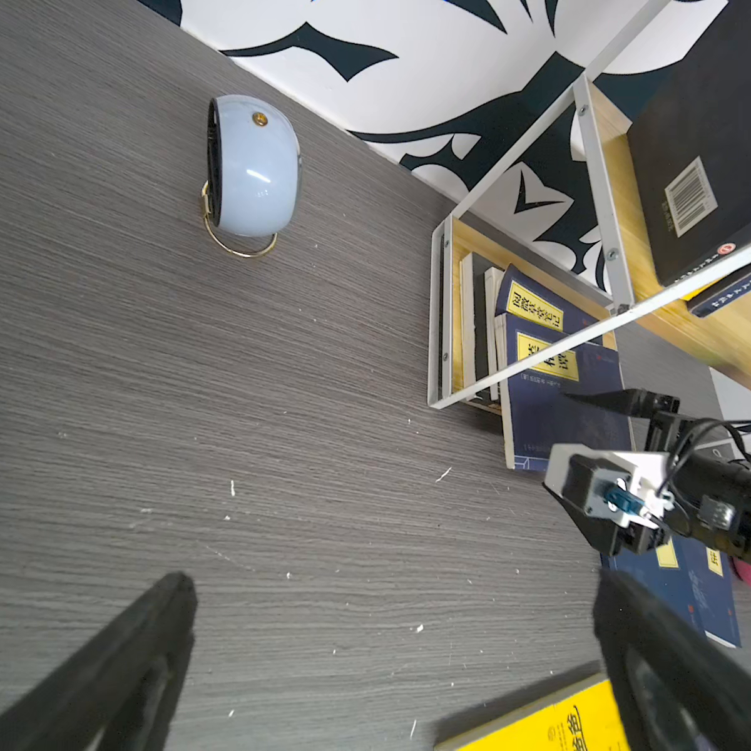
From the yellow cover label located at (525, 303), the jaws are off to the left as seen in the photo.
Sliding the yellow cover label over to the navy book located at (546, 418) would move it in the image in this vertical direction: down.
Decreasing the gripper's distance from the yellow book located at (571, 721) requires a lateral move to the right.
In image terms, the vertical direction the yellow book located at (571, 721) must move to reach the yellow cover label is up.
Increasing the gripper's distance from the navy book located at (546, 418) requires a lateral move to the left.
